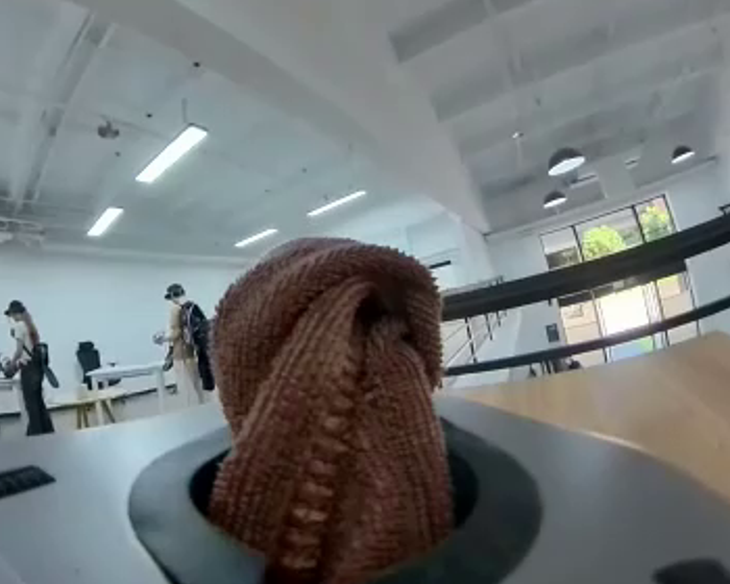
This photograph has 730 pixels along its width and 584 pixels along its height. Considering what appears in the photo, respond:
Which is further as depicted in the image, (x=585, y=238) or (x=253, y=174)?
(x=585, y=238)

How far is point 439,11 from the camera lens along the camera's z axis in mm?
2627

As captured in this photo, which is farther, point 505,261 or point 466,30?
point 505,261

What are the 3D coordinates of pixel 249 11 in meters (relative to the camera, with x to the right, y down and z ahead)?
(-0.533, -1.291, 1.050)

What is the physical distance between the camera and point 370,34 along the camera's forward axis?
2.563m

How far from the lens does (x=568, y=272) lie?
0.848m

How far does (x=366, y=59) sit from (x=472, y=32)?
1674 millimetres

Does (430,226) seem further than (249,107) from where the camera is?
Yes

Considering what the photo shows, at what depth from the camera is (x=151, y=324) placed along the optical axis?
6255mm

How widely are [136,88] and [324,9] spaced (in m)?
2.469

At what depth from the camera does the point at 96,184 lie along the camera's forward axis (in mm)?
4097

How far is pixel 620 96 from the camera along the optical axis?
404.6 cm

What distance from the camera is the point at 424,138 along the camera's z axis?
342.7cm

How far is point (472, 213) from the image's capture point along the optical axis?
568.2 centimetres

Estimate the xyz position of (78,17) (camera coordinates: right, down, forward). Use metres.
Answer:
(-2.405, -2.171, 1.379)

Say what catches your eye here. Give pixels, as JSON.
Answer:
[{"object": "cloth", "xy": [332, 380]}]

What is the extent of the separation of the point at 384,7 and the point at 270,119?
86.99 inches

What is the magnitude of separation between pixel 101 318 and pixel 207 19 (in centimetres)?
679.3
